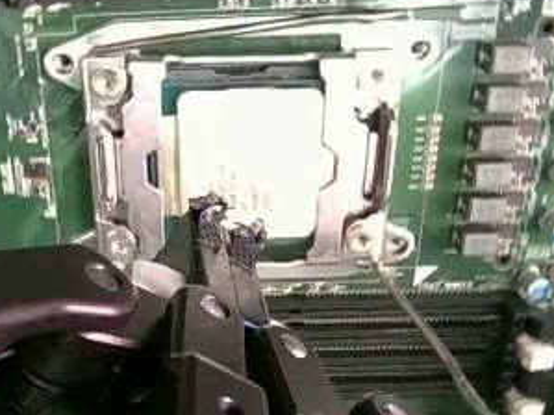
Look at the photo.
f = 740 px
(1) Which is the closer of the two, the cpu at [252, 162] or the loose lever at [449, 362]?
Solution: cpu
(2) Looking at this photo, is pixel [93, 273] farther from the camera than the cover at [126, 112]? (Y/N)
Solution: N.
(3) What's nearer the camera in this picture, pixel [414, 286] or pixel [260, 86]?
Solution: pixel [260, 86]
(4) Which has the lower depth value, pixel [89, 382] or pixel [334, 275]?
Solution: pixel [89, 382]
